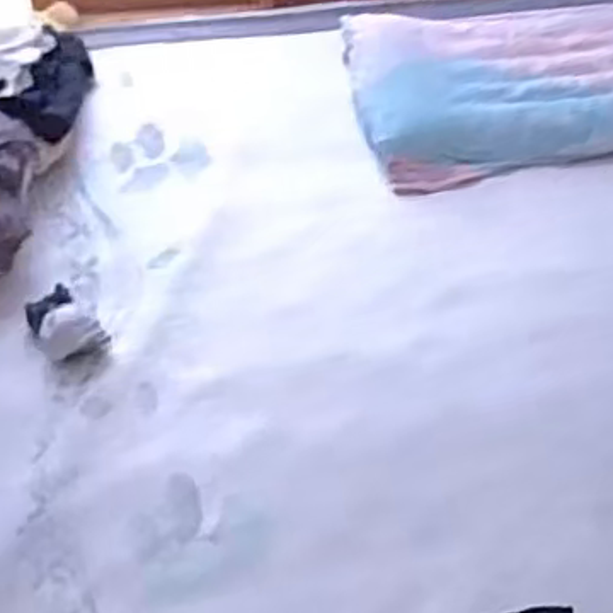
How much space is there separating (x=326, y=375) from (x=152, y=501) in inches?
11.98

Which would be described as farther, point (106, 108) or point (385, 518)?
point (106, 108)

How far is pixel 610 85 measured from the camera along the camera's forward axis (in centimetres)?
159.2

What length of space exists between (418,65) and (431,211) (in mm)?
278

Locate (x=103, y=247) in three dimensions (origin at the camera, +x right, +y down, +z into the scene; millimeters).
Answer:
(-306, -89, 1463)

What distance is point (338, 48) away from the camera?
1.762 m

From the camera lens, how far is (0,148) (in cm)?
147.6

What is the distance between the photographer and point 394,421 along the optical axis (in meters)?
1.350

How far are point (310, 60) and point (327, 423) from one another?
74.8cm

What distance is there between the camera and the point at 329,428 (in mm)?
1315

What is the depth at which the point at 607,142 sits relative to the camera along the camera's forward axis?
5.305ft

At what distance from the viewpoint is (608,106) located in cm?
159.9

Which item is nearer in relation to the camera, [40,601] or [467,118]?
[40,601]

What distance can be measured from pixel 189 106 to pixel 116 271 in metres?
0.407

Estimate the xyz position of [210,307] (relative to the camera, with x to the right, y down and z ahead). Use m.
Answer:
(-0.146, 0.001, 1.471)

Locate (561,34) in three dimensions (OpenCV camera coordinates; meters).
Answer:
(0.457, -0.488, 1.698)

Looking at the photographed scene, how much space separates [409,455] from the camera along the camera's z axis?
1.334 metres

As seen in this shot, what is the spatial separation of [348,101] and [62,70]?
481mm

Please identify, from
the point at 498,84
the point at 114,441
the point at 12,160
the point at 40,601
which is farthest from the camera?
the point at 498,84

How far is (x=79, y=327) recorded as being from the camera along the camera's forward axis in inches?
51.22

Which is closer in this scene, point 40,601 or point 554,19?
point 40,601

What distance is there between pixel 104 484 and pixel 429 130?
0.787 meters

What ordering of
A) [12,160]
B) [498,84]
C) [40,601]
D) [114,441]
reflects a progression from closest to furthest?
[40,601] → [114,441] → [12,160] → [498,84]
